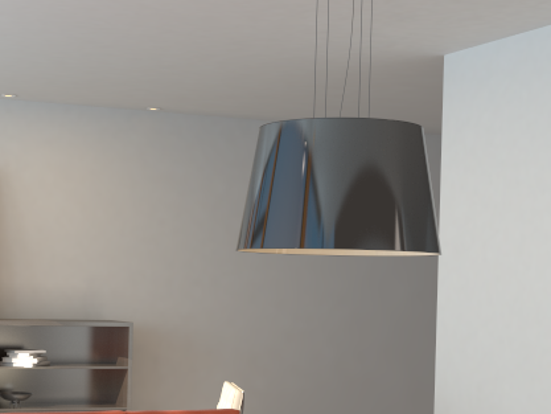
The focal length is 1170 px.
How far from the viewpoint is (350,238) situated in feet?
10.0

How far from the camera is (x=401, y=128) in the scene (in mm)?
3180

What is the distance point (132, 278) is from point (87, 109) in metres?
1.64

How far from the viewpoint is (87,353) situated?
417 inches

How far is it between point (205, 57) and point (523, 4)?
8.03ft

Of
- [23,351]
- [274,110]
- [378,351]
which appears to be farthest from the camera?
[378,351]

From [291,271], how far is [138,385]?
197 centimetres

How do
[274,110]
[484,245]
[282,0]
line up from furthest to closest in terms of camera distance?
[274,110] > [484,245] > [282,0]

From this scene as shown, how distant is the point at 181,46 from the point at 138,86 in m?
1.69

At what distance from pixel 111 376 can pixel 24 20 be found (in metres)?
4.19

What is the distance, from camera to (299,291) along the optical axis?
38.8 feet

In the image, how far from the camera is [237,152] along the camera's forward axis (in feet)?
38.0

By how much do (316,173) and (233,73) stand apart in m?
6.17

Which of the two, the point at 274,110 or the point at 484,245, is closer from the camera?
the point at 484,245

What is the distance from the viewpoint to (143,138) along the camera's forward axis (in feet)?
36.5

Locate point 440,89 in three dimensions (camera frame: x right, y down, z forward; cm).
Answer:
(132, -94, 988)

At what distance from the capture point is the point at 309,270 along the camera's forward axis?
39.0 feet

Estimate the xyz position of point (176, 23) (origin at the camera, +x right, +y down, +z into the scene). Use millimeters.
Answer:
(-628, -1152, 7455)

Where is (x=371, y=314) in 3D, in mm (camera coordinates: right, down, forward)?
(980, 1105, 12223)

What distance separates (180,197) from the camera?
11268mm

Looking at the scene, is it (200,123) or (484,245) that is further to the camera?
(200,123)

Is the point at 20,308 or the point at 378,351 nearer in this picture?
the point at 20,308

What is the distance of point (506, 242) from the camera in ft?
25.5
